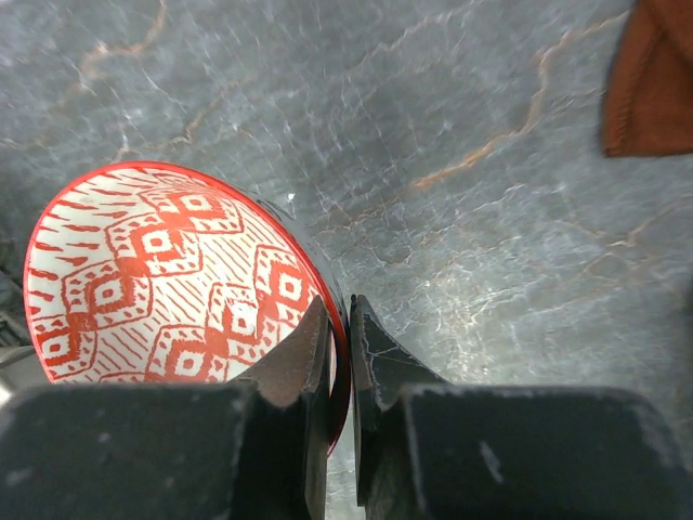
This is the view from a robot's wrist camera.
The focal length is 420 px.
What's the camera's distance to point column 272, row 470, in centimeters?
3.4 centimeters
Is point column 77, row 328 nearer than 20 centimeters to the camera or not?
Yes
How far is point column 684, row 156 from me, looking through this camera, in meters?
0.243 meters
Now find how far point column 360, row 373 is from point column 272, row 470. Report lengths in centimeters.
5.2 centimeters
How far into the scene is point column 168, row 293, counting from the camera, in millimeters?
173 millimeters
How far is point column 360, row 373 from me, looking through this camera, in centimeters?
8.5 centimeters
